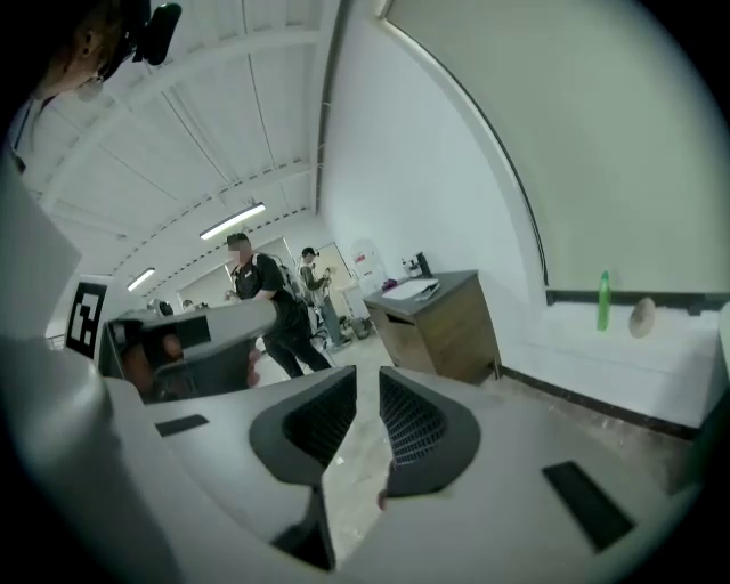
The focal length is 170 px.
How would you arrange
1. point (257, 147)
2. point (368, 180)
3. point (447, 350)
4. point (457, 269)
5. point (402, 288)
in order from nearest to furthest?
point (447, 350) < point (457, 269) < point (402, 288) < point (368, 180) < point (257, 147)

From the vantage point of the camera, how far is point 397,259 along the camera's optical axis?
5.419 feet

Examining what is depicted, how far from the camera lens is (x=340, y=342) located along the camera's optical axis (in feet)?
9.33

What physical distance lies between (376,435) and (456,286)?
1.09 metres

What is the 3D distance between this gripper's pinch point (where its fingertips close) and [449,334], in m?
0.84

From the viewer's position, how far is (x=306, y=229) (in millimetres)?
3925

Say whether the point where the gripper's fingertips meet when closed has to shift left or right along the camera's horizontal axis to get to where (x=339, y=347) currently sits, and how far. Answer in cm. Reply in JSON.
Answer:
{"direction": "left", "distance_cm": 46.3}

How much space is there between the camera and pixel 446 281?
93.0 centimetres

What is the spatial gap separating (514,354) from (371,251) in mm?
1760

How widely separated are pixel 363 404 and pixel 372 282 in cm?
135.3

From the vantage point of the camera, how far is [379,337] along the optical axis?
2491mm

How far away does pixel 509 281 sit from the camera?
70.6cm

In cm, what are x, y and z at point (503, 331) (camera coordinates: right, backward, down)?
(79.6, -84.3, 25.5)

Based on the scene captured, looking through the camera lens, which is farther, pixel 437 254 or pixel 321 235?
pixel 321 235

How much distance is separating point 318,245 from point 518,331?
404.4 cm

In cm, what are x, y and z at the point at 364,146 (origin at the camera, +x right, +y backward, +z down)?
(-2.8, -121.0, -118.8)

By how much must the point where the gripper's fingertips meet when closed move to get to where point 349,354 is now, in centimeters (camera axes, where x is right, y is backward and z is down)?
(-25.0, -223.4, 88.6)

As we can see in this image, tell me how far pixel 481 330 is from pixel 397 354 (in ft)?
1.85

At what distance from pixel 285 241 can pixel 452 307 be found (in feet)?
13.31

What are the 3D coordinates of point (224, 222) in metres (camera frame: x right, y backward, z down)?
(-2.350, -2.242, -1.063)

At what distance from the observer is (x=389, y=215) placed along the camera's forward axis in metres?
1.41

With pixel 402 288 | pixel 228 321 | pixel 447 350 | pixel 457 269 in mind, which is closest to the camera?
pixel 228 321

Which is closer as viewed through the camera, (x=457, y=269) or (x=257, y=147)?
(x=457, y=269)

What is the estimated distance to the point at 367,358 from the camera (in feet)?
6.67

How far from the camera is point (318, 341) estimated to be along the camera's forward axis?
3330mm

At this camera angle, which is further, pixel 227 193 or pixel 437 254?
pixel 227 193

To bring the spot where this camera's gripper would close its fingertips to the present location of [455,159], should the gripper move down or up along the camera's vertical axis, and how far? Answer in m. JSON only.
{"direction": "up", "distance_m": 0.668}
